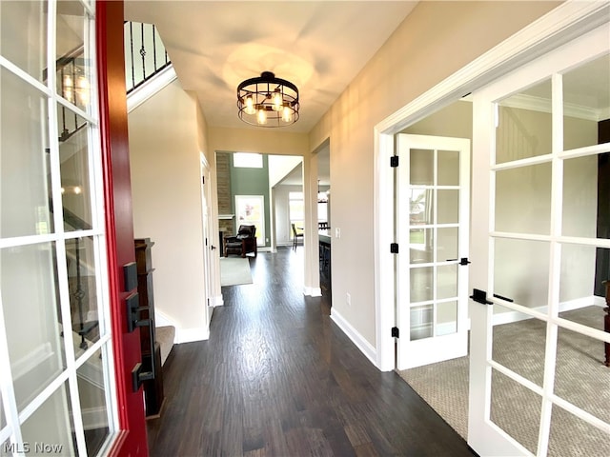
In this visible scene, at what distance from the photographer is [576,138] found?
103 cm

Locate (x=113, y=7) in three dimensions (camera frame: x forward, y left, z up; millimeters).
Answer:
(803, 609, 706)

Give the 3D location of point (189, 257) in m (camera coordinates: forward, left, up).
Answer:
(2.84, 1.30, -0.33)

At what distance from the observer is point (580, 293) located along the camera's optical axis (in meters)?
1.19

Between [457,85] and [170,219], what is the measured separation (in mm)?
2802

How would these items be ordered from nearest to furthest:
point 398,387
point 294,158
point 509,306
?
point 509,306, point 398,387, point 294,158

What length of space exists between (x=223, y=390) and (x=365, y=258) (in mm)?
1679

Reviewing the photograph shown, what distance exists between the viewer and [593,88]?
1040mm

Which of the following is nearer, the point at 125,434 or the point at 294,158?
the point at 125,434

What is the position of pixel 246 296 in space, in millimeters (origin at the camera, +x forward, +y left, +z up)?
(4402, 1024, -1191)

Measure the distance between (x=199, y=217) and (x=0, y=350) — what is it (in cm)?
250

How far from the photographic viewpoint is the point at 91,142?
743mm

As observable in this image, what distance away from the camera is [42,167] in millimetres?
641

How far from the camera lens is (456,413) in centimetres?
175

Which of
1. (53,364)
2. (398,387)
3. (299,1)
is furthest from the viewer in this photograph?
(398,387)

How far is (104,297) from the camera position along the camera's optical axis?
0.77 m

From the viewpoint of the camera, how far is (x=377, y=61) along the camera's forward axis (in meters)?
2.12

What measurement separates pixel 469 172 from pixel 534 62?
1.34 meters

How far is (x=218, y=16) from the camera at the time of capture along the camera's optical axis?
171 centimetres

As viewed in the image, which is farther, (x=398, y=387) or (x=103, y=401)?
(x=398, y=387)

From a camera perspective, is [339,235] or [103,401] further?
[339,235]

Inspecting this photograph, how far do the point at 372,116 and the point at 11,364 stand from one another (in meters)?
2.47

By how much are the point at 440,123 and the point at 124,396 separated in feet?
9.82
